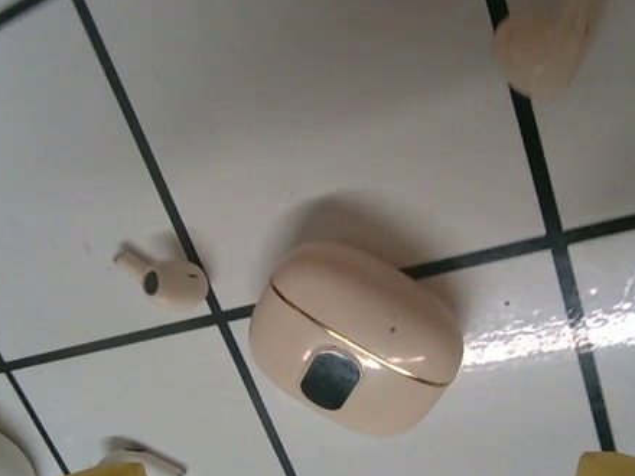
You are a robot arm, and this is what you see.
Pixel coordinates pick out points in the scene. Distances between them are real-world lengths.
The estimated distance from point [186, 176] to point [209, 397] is 7.4 cm.
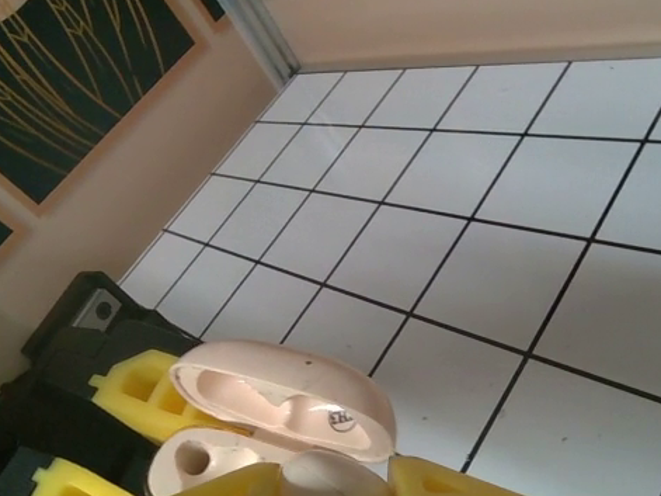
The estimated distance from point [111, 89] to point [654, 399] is 68.4 cm.
